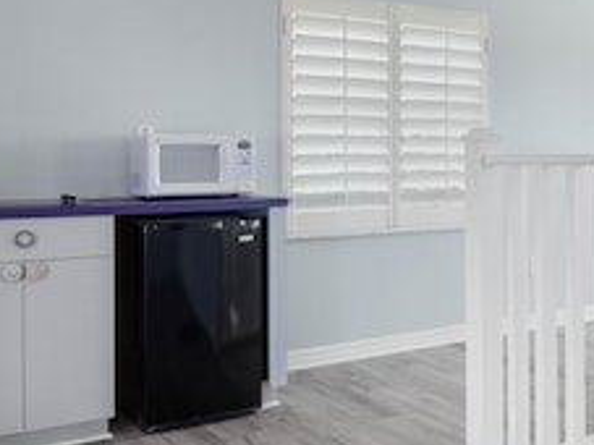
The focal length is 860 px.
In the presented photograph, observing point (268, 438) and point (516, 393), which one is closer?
point (516, 393)

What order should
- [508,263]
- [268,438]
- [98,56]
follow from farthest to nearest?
1. [98,56]
2. [268,438]
3. [508,263]

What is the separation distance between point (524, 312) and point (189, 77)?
2.46 m

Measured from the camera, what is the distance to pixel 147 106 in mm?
4327

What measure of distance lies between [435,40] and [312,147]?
103 cm

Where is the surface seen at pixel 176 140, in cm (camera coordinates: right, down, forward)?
(-49, -36, 389)

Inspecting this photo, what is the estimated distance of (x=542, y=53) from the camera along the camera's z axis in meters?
5.44

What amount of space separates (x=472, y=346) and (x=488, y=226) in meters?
0.40

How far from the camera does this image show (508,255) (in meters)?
2.56

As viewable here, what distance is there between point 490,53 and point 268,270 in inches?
86.8

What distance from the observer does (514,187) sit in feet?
8.32

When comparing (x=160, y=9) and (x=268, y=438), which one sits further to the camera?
(x=160, y=9)

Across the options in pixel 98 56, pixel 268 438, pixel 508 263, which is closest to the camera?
pixel 508 263

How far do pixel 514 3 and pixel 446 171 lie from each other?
4.06 ft

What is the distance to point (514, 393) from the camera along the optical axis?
2.59 metres

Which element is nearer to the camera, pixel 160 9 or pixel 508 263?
pixel 508 263

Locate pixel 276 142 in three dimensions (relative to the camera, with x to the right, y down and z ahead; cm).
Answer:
(-9, -42, 460)

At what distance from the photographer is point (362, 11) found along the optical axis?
187 inches

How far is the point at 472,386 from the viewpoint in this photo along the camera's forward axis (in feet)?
8.99

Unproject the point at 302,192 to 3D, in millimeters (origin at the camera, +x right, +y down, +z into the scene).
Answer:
(50, -164, 4656)

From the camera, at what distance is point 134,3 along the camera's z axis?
4.28 meters

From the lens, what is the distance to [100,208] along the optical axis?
142 inches

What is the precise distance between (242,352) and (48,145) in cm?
128
